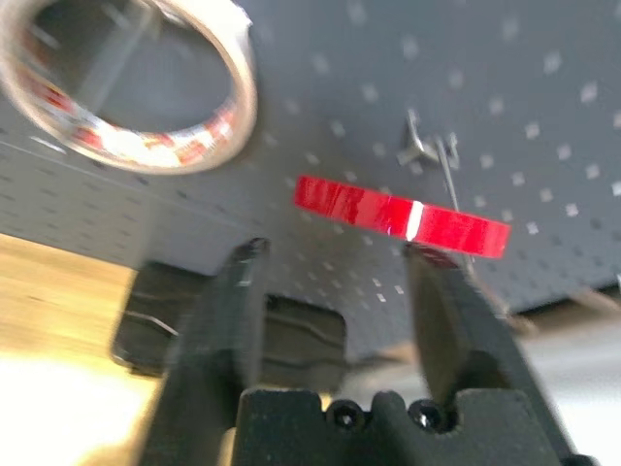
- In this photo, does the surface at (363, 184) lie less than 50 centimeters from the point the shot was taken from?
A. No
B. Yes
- B. Yes
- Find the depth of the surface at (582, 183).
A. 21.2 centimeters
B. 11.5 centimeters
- A. 21.2 centimeters
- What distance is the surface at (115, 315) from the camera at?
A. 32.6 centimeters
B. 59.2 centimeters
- A. 32.6 centimeters
